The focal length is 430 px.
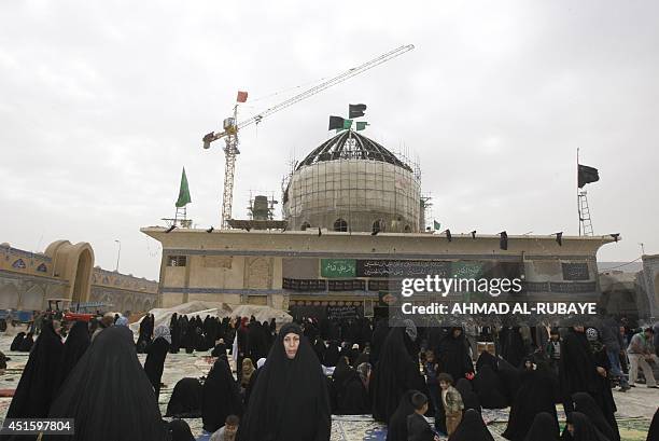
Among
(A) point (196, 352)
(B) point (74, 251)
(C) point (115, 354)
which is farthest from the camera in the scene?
(B) point (74, 251)

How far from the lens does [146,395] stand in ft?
9.33

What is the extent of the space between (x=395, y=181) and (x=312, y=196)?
5.46 meters

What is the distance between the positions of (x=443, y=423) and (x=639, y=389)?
4.98 metres

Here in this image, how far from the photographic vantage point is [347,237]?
2266 cm

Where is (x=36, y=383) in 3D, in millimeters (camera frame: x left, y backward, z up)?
(2912, -4219, -1614)

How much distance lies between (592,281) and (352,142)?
17010mm

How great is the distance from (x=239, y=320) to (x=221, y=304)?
7926 mm

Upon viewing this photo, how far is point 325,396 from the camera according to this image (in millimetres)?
2961

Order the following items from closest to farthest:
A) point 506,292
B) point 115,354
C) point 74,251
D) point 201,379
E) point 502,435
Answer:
point 115,354 → point 502,435 → point 201,379 → point 506,292 → point 74,251

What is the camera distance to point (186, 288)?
2158cm

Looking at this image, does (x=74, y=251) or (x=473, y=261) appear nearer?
(x=473, y=261)

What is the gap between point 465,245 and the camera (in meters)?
23.0

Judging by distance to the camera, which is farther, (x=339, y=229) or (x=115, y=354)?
(x=339, y=229)

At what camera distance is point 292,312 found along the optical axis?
2162cm

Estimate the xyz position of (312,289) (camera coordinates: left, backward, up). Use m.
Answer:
(0.86, -21.94, -3.56)

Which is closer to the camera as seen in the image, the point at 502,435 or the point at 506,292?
the point at 502,435

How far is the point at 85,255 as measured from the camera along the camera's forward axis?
28.7m

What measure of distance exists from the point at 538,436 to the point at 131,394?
303cm

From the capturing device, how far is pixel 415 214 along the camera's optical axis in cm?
2875

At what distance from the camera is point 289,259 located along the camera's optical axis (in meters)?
22.2

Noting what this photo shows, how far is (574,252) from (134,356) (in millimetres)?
24934

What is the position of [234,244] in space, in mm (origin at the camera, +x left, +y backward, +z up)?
(5016, -22375, -1247)
